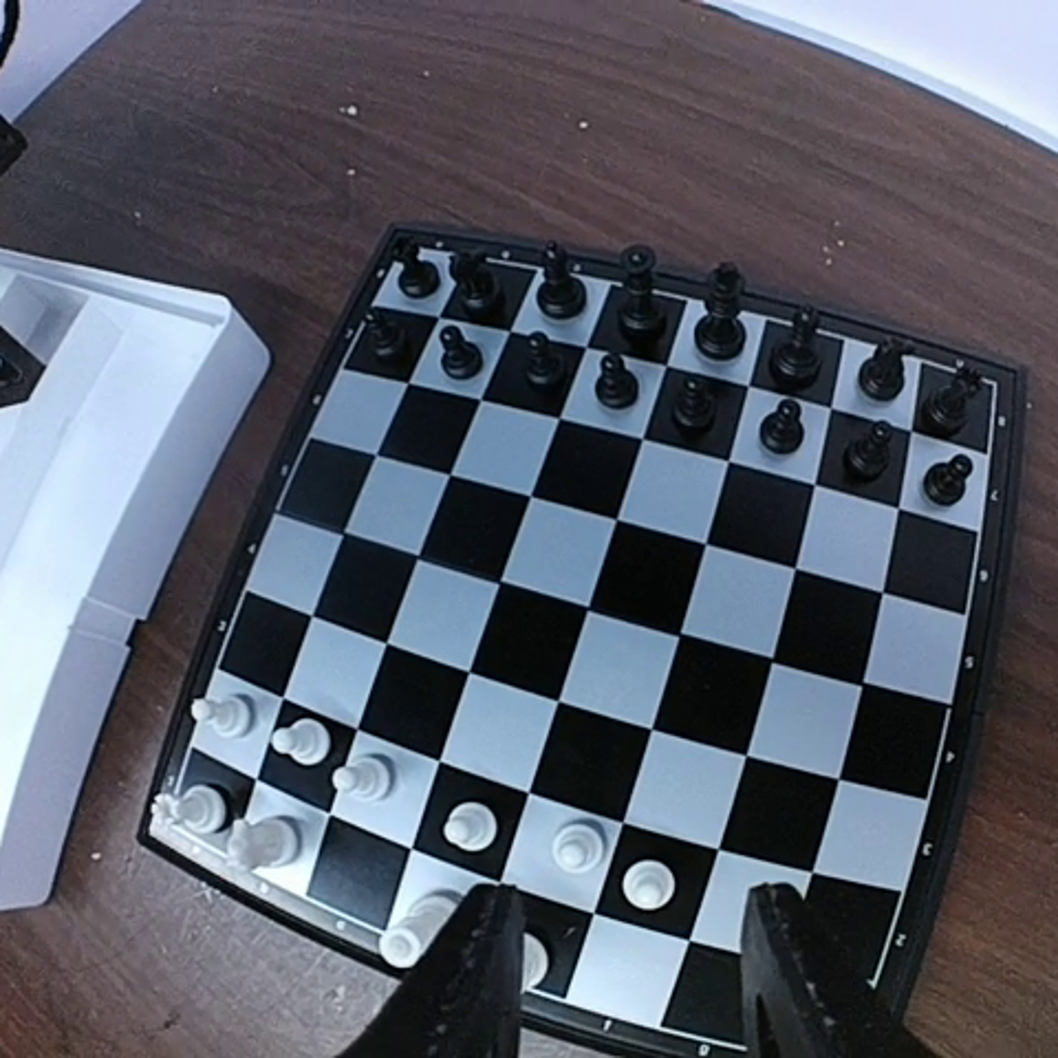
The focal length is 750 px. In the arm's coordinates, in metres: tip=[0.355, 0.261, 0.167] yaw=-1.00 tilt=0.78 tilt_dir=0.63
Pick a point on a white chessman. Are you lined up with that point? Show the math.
White chessman: at (199, 810)
Spot straight below the gripper: (657, 852)
Gap right in the picture ≈ -0.160 m
Gap up in the picture ≈ 0.005 m
Picture right, in the arm's axes = (cos(yaw), sin(yaw)) = (cos(-1.00), sin(-1.00)) = (0.540, -0.841)
Picture up, in the arm's axes = (-sin(yaw), cos(yaw)) = (0.841, 0.540)
Move = gap right * picture right + gap up * picture up = -0.160 * (0.540, -0.841) + 0.005 * (0.841, 0.540) = (-0.082, 0.137) m
Goal = tip + move = (0.355, 0.261) + (-0.082, 0.137) = (0.273, 0.398) m
Distance to move = sqrt((-0.082)^2 + 0.137^2) = 0.160 m
Lined up (within 0.02 m)? 0.160 >= 0.02, so no
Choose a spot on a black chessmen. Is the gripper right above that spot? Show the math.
Black chessmen: at (719, 329)
Spot straight below the gripper: (657, 852)
Gap right in the picture ≈ 0.029 m
Gap up in the picture ≈ 0.178 m
Picture right, in the arm's axes = (cos(yaw), sin(yaw)) = (cos(-1.00), sin(-1.00)) = (0.540, -0.841)
Picture up, in the arm's axes = (-sin(yaw), cos(yaw)) = (0.841, 0.540)
Move = gap right * picture right + gap up * picture up = 0.029 * (0.540, -0.841) + 0.178 * (0.841, 0.540) = (0.165, 0.072) m
Goal = tip + move = (0.355, 0.261) + (0.165, 0.072) = (0.520, 0.333) m
Distance to move = sqrt(0.165^2 + 0.072^2) = 0.180 m
Lined up (within 0.02 m)? 0.180 >= 0.02, so no
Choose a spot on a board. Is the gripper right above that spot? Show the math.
Board: at (708, 644)
Spot straight below the gripper: (657, 852)
Gap right in the picture ≈ 0.018 m
Gap up in the picture ≈ 0.067 m
Picture right, in the arm's axes = (cos(yaw), sin(yaw)) = (cos(-1.00), sin(-1.00)) = (0.540, -0.841)
Picture up, in the arm's axes = (-sin(yaw), cos(yaw)) = (0.841, 0.540)
Move = gap right * picture right + gap up * picture up = 0.018 * (0.540, -0.841) + 0.067 * (0.841, 0.540) = (0.066, 0.021) m
Goal = tip + move = (0.355, 0.261) + (0.066, 0.021) = (0.421, 0.282) m
Distance to move = sqrt(0.066^2 + 0.021^2) = 0.069 m
Lined up (within 0.02 m)? 0.069 >= 0.02, so no
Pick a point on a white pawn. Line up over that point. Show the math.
White pawn: at (228, 717)
Spot straight below the gripper: (657, 852)
Gap right in the picture ≈ -0.148 m
Gap up in the picture ≈ 0.039 m
Picture right, in the arm's axes = (cos(yaw), sin(yaw)) = (cos(-1.00), sin(-1.00)) = (0.540, -0.841)
Picture up, in the arm's axes = (-sin(yaw), cos(yaw)) = (0.841, 0.540)
Move = gap right * picture right + gap up * picture up = -0.148 * (0.540, -0.841) + 0.039 * (0.841, 0.540) = (-0.047, 0.146) m
Goal = tip + move = (0.355, 0.261) + (-0.047, 0.146) = (0.308, 0.407) m
Distance to move = sqrt((-0.047)^2 + 0.146^2) = 0.153 m
Lined up to begin with (within 0.02 m)? 0.153 >= 0.02, so no
